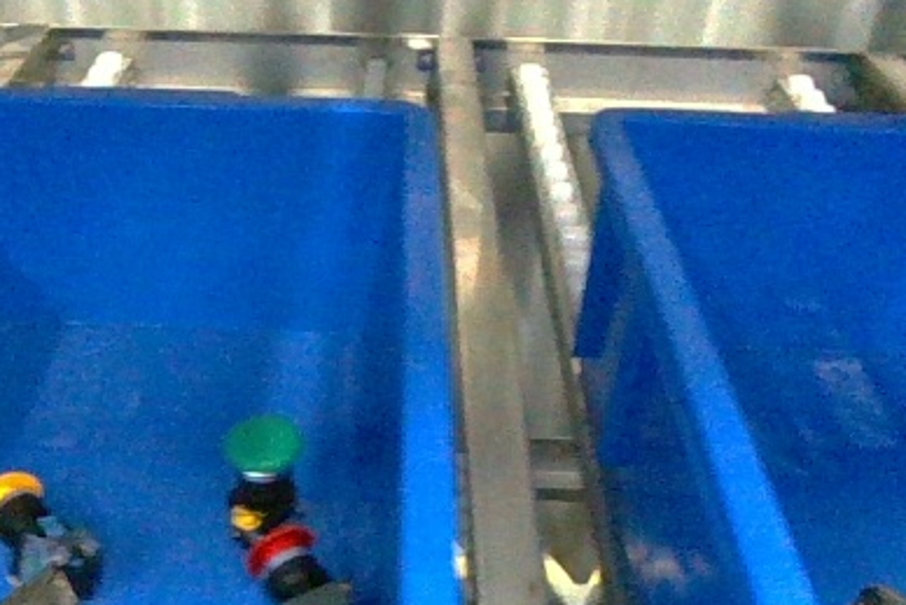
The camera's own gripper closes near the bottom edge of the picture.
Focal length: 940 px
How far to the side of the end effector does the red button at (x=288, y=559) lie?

Left 4.6 cm.

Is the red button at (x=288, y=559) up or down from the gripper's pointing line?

Down.

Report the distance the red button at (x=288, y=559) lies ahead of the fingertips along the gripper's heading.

28.6 cm.

